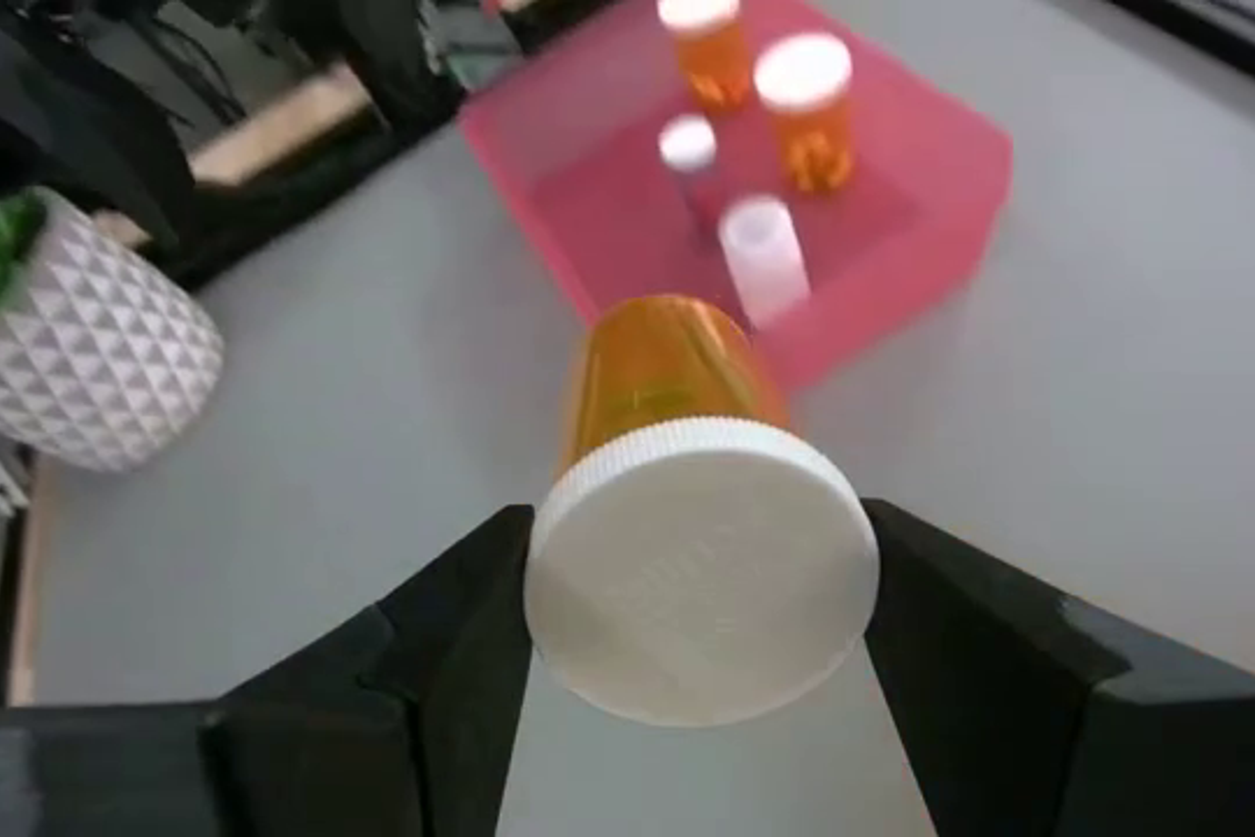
Any idea how wide the cap @ (700, 589) is? Tell me briefly.

The real width of the cap @ (700, 589) is roughly 4.3 centimeters.

How far from the camera would you say the pink bin @ (561, 124) is? Tell me briefly.

From the lens, the pink bin @ (561, 124) is about 46.3 centimeters away.

Please compute the straight-line distance between the cap @ (700, 589) and the pink bin @ (561, 124). Tell me briefly.

The cap @ (700, 589) and the pink bin @ (561, 124) sit about 42.4 centimeters from each other.

